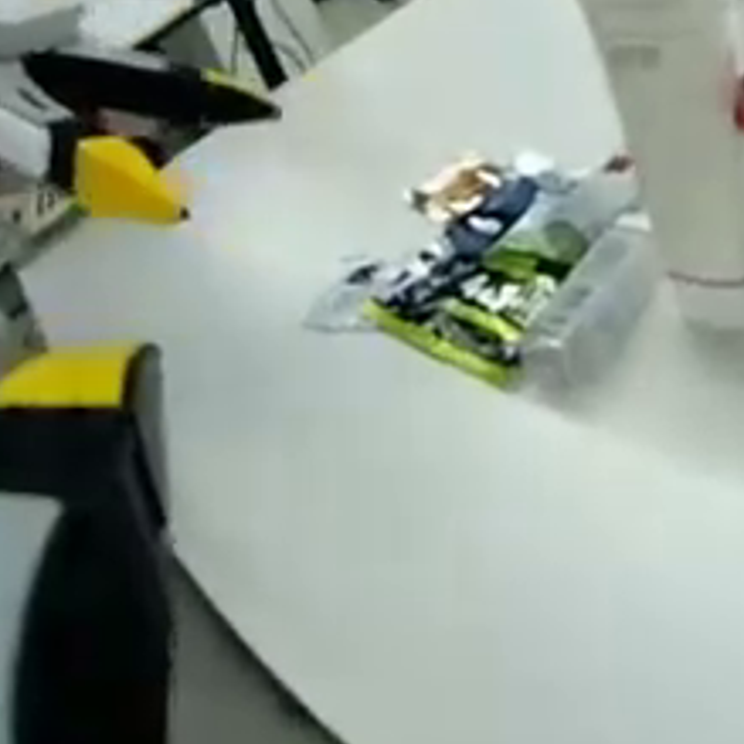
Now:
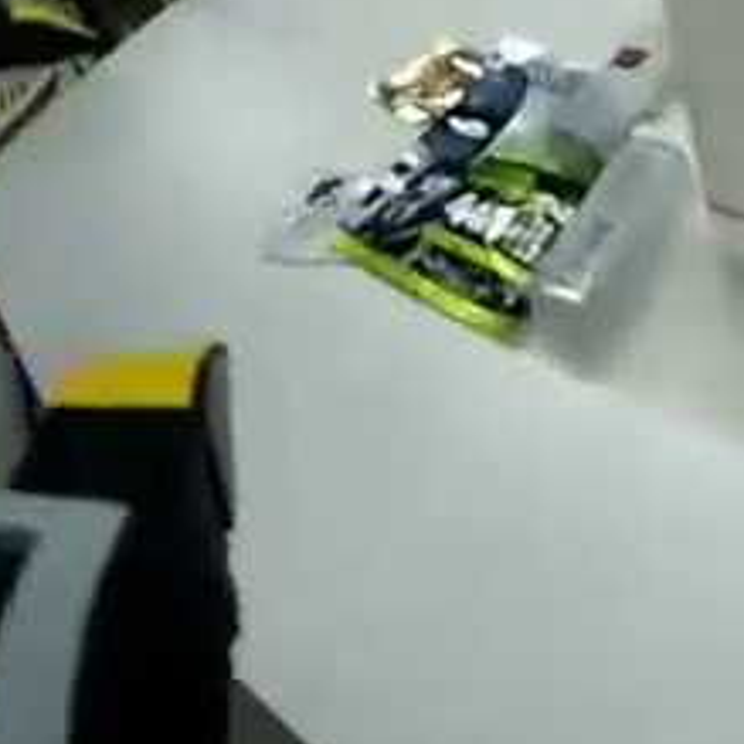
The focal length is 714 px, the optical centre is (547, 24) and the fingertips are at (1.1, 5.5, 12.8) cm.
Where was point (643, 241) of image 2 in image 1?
[620, 305]
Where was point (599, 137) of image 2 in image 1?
[590, 228]
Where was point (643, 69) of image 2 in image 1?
[628, 173]
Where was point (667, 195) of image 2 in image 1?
[642, 270]
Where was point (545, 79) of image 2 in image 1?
[551, 186]
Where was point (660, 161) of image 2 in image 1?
[636, 244]
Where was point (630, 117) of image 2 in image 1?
[615, 210]
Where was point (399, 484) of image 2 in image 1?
[409, 499]
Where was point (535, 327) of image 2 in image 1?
[527, 375]
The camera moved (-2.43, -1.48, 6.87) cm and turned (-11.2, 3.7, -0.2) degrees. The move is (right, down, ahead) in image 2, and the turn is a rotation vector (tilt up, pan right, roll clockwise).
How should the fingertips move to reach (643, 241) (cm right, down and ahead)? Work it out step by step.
Match in image 1: (620, 305)
Lens distortion: too large to triangulate
Depth by eye ~ 26.3 cm
Right of the camera ~ 3.7 cm
Down from the camera ~ 8.3 cm
Offset = (right, down, depth) - fingertips = (3.7, 8.3, 26.3) - (1.1, 5.5, 12.8) = (2.6, 2.8, 13.5) cm
Would closing now pinch that exact spot? no
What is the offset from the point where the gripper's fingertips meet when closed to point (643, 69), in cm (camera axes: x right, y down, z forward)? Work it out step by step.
Match in image 1: (628, 173)
Lens distortion: small
Without the rotation = (628, 173) rotated by (11.2, -3.7, 0.2) degrees = (580, 31)
Disparity in x = 580 - 643 = -63 px
Pixels from centre = 580 - 547 = 33 px
Depth = (focal length * move right - pixels from centre * move ahead) / disparity = (714 * (-2.43) - 33 * 6.87) / (-63) = (-1735.02 - 226.71) / (-63) = -1961.73 / (-63) = 31.1 cm
Right of the camera = (x - centre x) * depth / focal length = (643 - 547) * 31.1 / 714 = 4.2 cm
Down from the camera = (y - centre y) * depth / focal length = (69 - 24) * 31.1 / 714 = 2.0 cm
Offset = (right, down, depth) - fingertips = (4.2, 2.0, 31.1) - (1.1, 5.5, 12.8) = (3.1, -3.5, 18.3) cm
Would closing now pinch that exact spot? no
